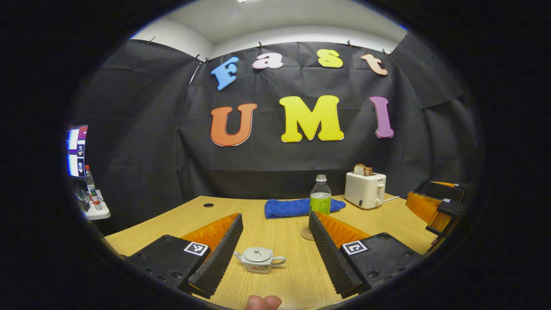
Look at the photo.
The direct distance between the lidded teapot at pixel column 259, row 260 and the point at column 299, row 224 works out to 276 millimeters.
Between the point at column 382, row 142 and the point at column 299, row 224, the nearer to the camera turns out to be the point at column 299, row 224.
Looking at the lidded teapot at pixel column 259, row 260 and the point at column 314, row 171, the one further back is the point at column 314, row 171.
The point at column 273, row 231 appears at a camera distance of 378 millimeters.
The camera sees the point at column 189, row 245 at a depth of 61 millimeters.
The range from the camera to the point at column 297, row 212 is 494 millimeters.
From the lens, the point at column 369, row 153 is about 621 millimeters away.
